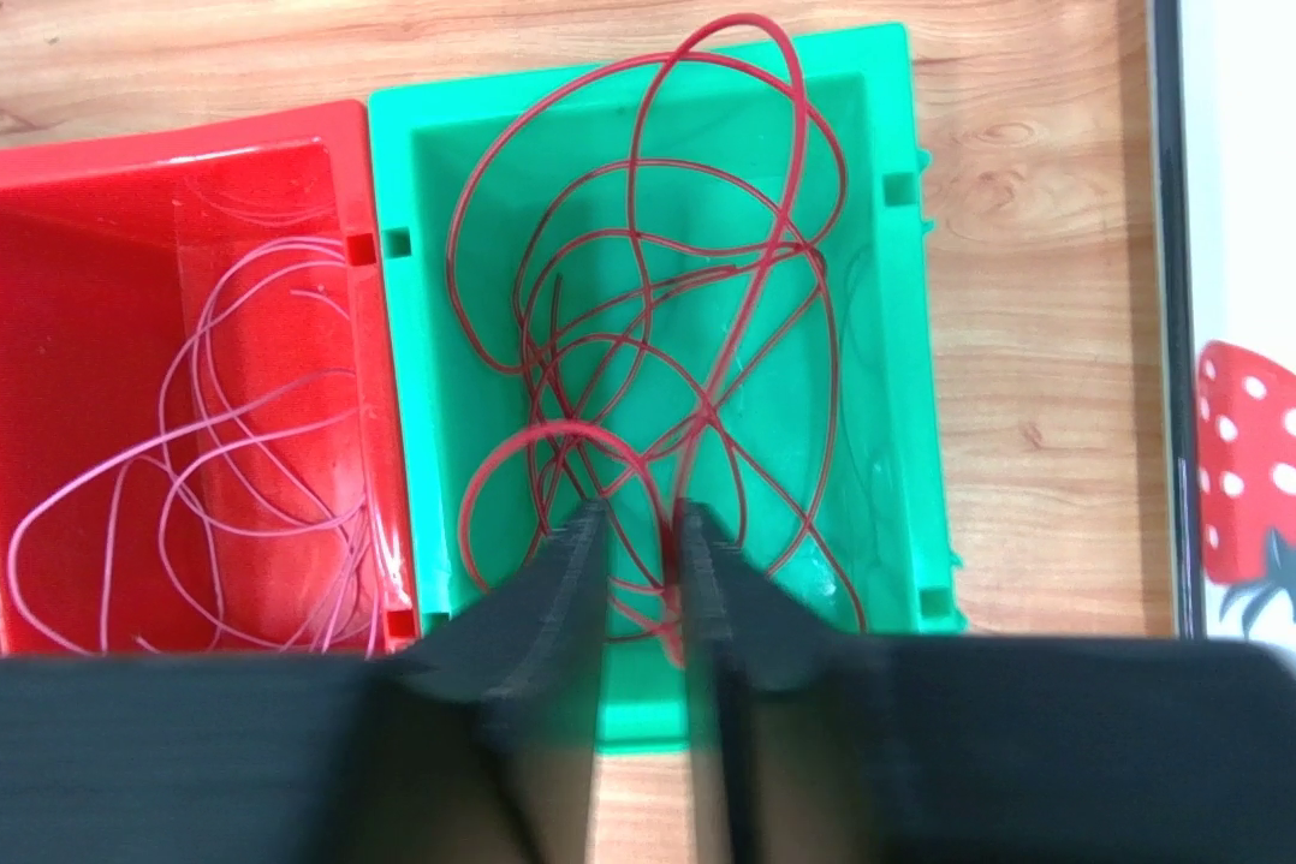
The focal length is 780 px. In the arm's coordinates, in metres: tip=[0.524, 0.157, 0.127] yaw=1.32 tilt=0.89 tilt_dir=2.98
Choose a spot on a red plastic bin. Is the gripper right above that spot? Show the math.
Red plastic bin: pixel (89, 232)
Spot straight below the gripper: (681, 482)
Offset right in the picture ≈ -0.167 m
Offset up in the picture ≈ 0.077 m
Picture right, in the arm's axes = (cos(yaw), sin(yaw)) = (cos(1.32), sin(1.32)) = (0.248, 0.969)
Picture up, in the arm's axes = (-sin(yaw), cos(yaw)) = (-0.969, 0.248)
Move = offset right × picture right + offset up × picture up = -0.167 × (0.248, 0.969) + 0.077 × (-0.969, 0.248) = (-0.116, -0.143) m
Target = tip + move = (0.524, 0.157) + (-0.116, -0.143) = (0.408, 0.014) m
Length of the move = √((-0.116)² + (-0.143)²) = 0.184 m
Lined up (within 0.02 m)? 0.184 ≥ 0.02, so no
